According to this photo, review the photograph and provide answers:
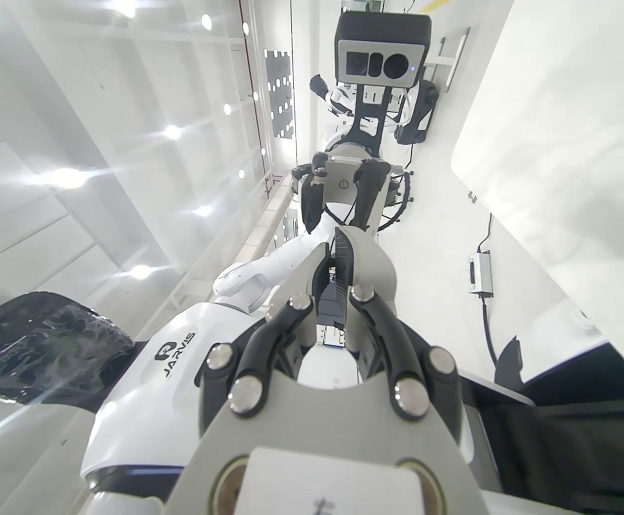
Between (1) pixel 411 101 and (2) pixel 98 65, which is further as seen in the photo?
(2) pixel 98 65

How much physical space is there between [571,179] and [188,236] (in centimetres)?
669.8

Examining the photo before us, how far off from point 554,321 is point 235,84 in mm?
8470

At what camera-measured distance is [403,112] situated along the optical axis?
8.891ft

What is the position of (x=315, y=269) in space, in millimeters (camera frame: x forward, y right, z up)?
(106, -8, -14)

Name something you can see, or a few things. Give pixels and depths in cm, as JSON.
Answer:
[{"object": "power brick", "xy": [479, 273], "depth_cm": 132.8}]

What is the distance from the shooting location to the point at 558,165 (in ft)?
0.965

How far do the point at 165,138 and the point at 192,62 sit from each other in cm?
206.1

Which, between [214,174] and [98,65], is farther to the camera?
[214,174]

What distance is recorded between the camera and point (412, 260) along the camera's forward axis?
267.6 centimetres

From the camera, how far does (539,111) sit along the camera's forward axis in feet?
1.096

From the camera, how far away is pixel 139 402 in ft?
1.061

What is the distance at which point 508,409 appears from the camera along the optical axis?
57.4cm

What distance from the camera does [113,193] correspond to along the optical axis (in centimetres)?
421.1

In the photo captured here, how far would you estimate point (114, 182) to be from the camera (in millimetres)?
4205

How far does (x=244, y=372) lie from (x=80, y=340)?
56.9 cm

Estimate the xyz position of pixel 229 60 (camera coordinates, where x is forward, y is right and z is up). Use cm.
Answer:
(625.0, -291.5, 519.2)

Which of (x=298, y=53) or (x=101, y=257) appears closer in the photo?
(x=101, y=257)
